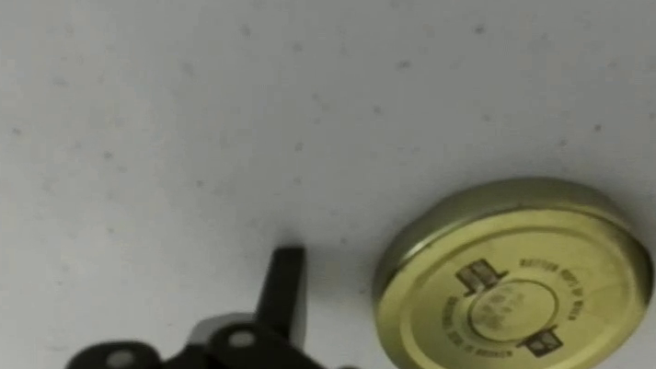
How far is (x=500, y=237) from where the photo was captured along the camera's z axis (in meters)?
0.145

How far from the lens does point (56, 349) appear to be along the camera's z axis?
0.567ft

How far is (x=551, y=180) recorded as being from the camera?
0.146 meters

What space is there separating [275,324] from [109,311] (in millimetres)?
60

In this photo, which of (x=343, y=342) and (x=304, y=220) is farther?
(x=343, y=342)

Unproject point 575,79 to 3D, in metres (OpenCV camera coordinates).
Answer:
(0.049, -0.021, 0.132)

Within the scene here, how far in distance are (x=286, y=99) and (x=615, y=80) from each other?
0.066m

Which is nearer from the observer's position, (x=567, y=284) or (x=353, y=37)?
(x=353, y=37)

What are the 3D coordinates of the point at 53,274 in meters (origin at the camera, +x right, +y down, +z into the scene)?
(-0.062, 0.021, 0.157)

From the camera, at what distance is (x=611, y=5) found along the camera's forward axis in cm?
12.3

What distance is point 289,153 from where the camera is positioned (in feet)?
0.458

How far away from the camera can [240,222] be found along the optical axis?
0.493ft

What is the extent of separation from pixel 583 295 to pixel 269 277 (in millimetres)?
75

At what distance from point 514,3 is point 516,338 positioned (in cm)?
8.5

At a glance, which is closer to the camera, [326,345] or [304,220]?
[304,220]

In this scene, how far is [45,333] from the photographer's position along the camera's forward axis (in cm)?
16.9

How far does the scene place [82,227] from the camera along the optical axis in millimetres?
149

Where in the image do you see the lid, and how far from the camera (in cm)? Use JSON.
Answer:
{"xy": [512, 300], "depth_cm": 15.7}
